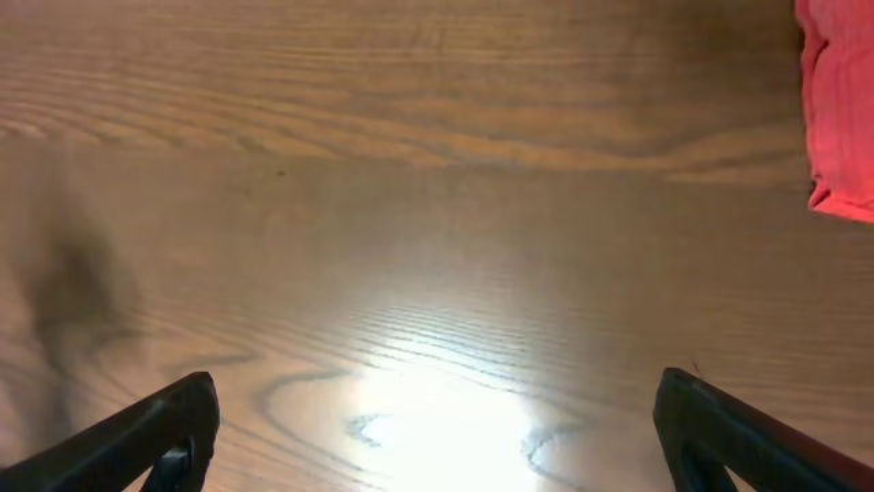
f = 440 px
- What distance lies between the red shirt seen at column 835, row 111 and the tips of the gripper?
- 32.8 centimetres
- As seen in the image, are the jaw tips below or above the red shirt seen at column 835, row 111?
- below
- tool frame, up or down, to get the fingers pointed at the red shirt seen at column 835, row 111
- up
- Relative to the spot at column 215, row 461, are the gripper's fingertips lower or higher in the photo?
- higher
